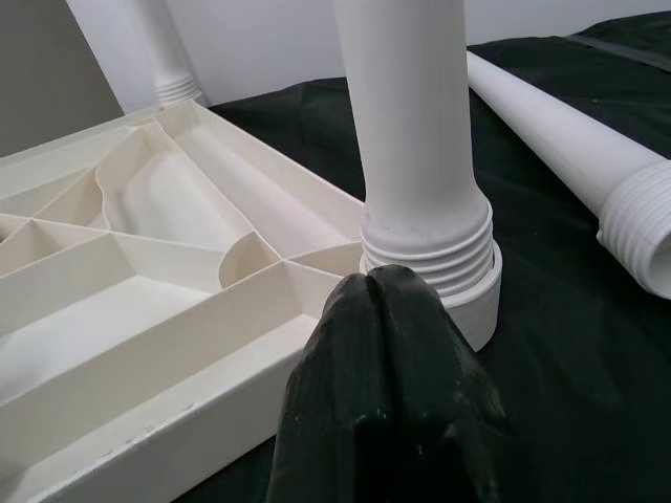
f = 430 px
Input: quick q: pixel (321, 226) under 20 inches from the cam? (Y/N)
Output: Y.
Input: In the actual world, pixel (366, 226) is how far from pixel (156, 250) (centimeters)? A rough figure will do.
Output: Roughly 12 centimeters in a straight line.
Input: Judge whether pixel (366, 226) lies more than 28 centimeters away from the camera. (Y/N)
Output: N.
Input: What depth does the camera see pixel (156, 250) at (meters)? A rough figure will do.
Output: Depth: 0.20 meters.
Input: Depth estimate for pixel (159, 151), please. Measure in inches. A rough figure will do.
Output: Close to 14 inches.
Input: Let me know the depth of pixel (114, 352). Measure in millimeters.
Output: It's about 141 millimeters away.
